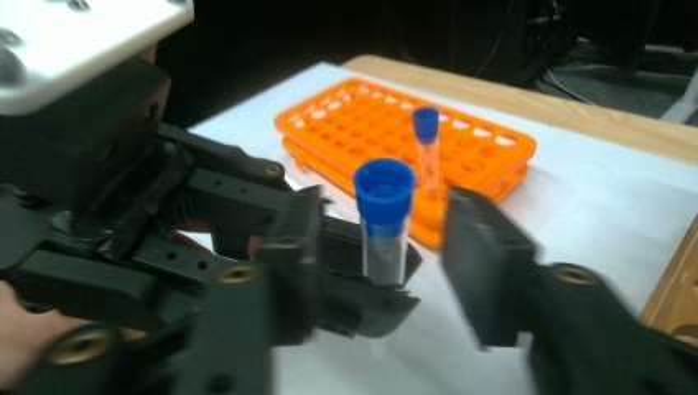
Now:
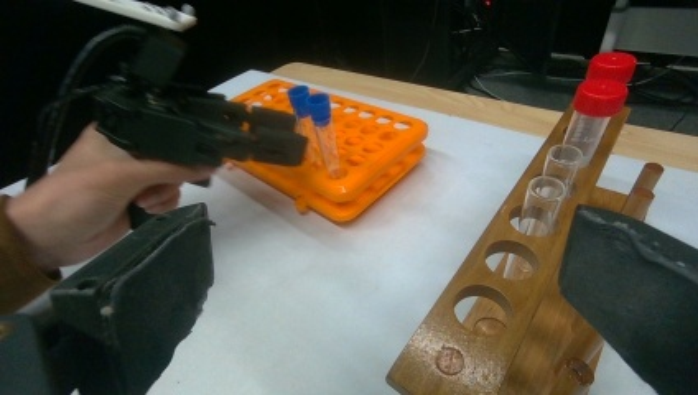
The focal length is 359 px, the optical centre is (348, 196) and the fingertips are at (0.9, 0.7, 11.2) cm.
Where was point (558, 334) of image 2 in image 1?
out of view
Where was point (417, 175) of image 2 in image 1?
[516, 196]
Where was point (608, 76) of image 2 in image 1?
out of view
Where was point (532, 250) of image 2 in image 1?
out of view
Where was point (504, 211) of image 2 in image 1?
[685, 280]
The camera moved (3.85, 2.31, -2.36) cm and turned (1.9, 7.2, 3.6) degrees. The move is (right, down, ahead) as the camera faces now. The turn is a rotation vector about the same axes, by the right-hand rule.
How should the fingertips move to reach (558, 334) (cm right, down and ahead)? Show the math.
In image 1: out of view, so can't triangulate
Depth ~ 20.0 cm
Right of the camera ~ 11.9 cm
Down from the camera ~ 7.8 cm
From the fingertips = (right, down, depth) - fingertips = (11.9, 7.8, 20.0) - (0.9, 0.7, 11.2) = (11.0, 7.1, 8.8) cm
Between the fingers? no
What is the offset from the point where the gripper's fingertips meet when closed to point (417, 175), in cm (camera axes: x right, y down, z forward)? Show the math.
In image 1: (516, 196)
Lens distortion: small
Without the rotation = (516, 196) rotated by (-1.9, -7.2, -3.6) degrees = (464, 199)
Parallax in x = 464 - 417 = 47 px
Pixels from centre = 464 - 348 = 116 px
Depth = (focal length * move right - pixels from centre * move ahead) / parallax = (359 * 3.85 - 116 * (-2.36)) / 47 = (1382.15 - (-273.76)) / 47 = 1655.91 / 47 = 35.2 cm
Right of the camera = (x - centre x) * depth / focal length = (417 - 348) * 35.2 / 359 = 6.8 cm
Down from the camera = (y - centre y) * depth / focal length = (175 - 196) * 35.2 / 359 = -2.1 cm
From the fingertips = (right, down, depth) - fingertips = (6.8, -2.1, 35.2) - (0.9, 0.7, 11.2) = (5.9, -2.8, 24.0) cm
Between the fingers? no
